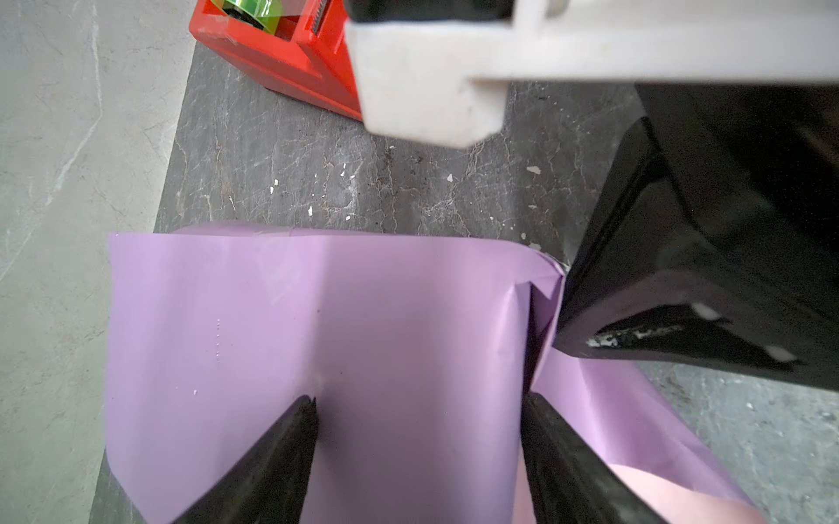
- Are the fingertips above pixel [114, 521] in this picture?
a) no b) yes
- b
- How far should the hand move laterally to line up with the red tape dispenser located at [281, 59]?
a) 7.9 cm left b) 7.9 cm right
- a
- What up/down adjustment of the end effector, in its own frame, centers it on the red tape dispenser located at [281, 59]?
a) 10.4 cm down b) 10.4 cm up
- b
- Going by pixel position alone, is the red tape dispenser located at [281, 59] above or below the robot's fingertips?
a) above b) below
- a
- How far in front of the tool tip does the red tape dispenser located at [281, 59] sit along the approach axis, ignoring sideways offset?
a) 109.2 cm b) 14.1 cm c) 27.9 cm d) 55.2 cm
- b
